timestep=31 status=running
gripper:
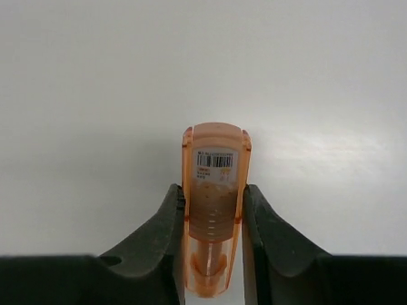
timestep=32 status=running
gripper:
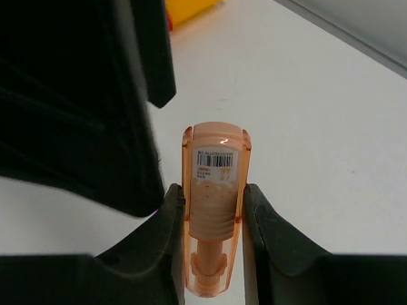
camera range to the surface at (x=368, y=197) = 38.3 centimetres
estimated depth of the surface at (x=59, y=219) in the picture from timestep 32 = 37.1 centimetres
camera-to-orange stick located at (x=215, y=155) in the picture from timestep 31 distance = 12.6 centimetres
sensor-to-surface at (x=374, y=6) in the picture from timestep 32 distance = 52.0 centimetres
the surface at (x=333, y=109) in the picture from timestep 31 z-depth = 24.1 centimetres
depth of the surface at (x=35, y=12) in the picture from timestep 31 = 26.0 centimetres
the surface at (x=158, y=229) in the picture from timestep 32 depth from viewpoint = 9.7 centimetres
